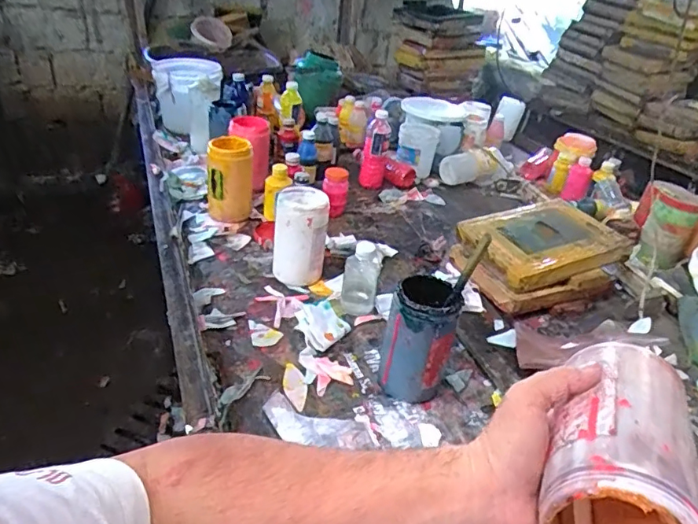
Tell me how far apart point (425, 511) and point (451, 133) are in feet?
4.215

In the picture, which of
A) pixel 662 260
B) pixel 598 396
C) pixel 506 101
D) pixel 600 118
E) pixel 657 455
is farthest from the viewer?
pixel 600 118

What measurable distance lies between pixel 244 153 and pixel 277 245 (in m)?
0.249

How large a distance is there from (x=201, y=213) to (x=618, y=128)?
165.4cm

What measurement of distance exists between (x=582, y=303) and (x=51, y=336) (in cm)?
200.1

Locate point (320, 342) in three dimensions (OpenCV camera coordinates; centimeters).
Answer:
(-4.6, 12.9, 84.4)

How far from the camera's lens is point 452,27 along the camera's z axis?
181.8 cm

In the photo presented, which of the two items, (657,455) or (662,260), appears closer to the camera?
(657,455)

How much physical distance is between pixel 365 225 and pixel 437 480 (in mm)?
913

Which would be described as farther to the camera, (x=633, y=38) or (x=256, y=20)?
(x=256, y=20)

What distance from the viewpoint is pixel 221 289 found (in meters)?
0.964

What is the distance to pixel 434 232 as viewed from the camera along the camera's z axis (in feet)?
4.102

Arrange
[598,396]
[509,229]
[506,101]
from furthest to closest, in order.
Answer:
[506,101] → [509,229] → [598,396]

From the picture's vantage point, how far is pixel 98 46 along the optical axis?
2223mm

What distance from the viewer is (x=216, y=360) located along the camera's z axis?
0.816 metres

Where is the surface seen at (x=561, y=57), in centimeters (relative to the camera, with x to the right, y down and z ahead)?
(86.1, -82.6, 212.6)

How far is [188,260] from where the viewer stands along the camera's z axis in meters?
1.050

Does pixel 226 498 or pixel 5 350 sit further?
pixel 5 350

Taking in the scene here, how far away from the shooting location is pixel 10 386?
200.5cm

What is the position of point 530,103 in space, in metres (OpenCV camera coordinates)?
(0.787, -0.688, 2.281)

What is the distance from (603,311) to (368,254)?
506 millimetres

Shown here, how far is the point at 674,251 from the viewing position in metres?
1.190

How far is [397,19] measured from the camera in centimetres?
201.6
